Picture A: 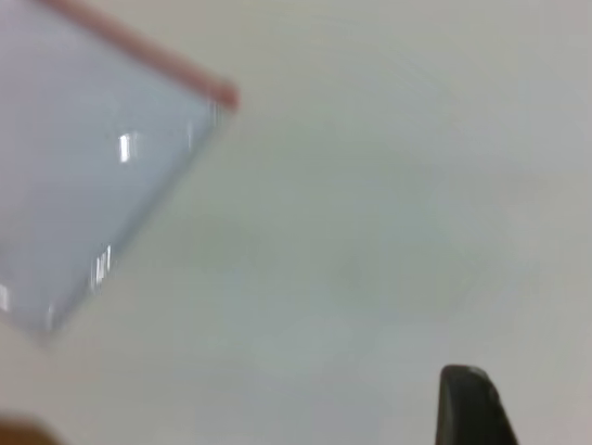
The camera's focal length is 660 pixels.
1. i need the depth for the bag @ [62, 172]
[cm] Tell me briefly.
Approximately 51.8 centimeters.
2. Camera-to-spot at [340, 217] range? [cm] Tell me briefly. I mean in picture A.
I'd estimate 51.9 centimeters.
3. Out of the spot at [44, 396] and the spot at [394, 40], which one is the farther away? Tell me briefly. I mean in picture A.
The spot at [394, 40] is farther.
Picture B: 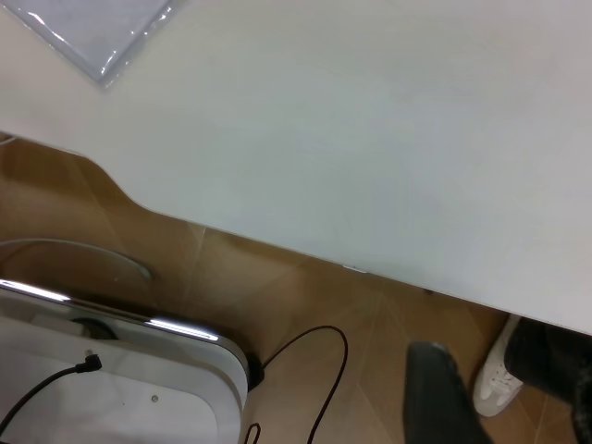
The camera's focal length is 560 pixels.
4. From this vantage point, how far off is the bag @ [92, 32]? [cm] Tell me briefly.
Close to 40.7 centimeters.
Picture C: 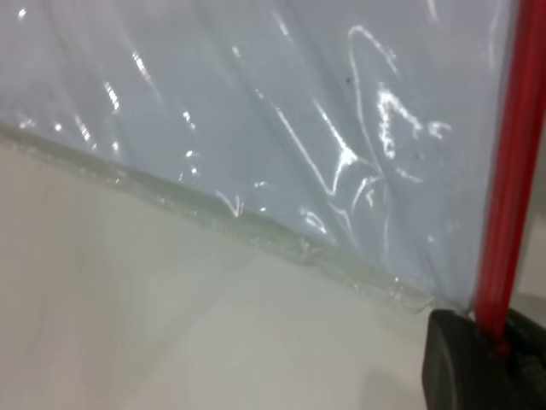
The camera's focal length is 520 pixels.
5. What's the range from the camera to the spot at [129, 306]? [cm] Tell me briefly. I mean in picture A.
Maybe 48.1 centimeters.
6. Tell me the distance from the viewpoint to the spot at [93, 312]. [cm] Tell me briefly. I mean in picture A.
Approximately 47.7 centimeters.
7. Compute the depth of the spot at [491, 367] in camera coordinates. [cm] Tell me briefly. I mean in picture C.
Looks like 10.1 centimeters.
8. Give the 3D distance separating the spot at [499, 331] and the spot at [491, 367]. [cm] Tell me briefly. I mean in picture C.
Around 2.1 centimeters, point to point.
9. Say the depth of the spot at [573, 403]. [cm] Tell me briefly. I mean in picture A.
Roughly 46.8 centimeters from the viewpoint.
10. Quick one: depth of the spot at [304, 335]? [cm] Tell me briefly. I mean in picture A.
Around 47.9 centimeters.
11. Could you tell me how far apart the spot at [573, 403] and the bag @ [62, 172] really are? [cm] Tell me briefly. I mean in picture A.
Looks like 41.7 centimeters.
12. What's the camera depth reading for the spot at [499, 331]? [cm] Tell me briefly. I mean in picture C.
The spot at [499, 331] sits about 12.0 centimeters away.
